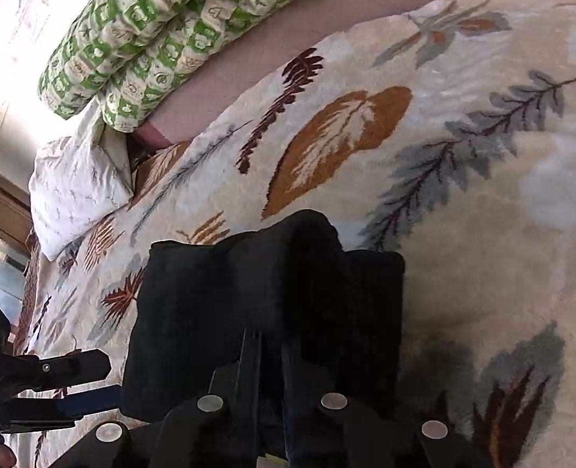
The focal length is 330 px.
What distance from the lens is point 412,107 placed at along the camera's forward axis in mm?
241

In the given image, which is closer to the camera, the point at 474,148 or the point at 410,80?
the point at 474,148

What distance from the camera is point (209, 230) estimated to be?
32.7 cm

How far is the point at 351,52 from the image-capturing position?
1.189 feet

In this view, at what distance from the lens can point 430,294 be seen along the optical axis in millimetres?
158

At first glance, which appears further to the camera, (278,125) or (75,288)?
(75,288)

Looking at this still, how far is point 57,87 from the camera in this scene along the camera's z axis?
37.6cm

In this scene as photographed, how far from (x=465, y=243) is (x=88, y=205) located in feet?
2.055

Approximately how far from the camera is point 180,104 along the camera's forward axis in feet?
1.695

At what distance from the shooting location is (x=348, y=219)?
0.225m

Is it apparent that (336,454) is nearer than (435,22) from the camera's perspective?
Yes

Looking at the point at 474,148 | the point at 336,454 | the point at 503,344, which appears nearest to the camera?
the point at 336,454

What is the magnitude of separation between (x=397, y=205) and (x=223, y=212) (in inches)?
7.34

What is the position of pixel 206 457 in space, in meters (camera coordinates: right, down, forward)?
(-0.019, 0.054, 0.065)

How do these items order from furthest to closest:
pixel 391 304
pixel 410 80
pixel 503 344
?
pixel 410 80 → pixel 391 304 → pixel 503 344

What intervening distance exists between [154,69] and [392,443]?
0.505 metres

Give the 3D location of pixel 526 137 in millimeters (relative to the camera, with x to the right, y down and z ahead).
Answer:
(149, -62, 160)

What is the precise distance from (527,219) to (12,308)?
4.715 ft

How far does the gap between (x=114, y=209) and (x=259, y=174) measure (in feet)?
1.247

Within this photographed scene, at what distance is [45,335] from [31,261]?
371 millimetres

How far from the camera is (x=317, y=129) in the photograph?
1.006 ft

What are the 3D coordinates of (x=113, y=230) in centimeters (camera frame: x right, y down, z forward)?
(-32.2, -1.0, 54.8)

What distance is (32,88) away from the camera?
0.762 metres
